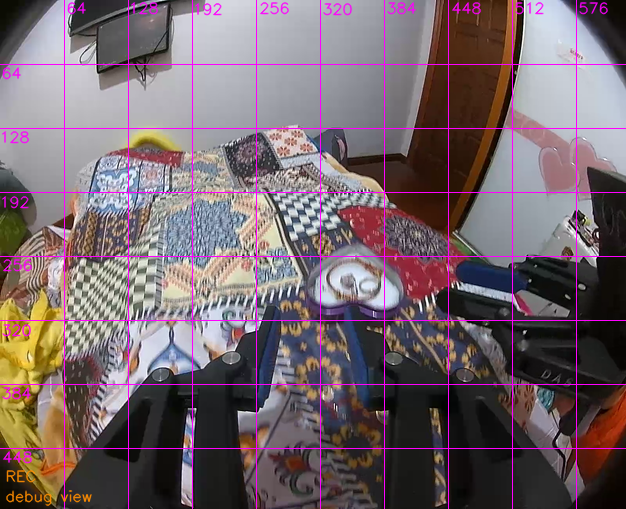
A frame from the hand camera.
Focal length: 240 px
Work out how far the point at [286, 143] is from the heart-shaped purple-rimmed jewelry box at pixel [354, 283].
58.9 cm
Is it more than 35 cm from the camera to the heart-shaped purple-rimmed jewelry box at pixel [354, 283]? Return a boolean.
false
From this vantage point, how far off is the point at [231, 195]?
36.8 cm
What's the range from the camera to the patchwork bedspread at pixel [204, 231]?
30.4 cm
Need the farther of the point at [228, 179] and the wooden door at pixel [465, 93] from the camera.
the wooden door at pixel [465, 93]
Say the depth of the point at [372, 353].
8.3 cm
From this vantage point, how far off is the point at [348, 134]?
166.8 cm
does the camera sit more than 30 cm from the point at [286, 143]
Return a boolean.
true
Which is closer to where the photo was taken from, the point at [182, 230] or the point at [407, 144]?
the point at [182, 230]
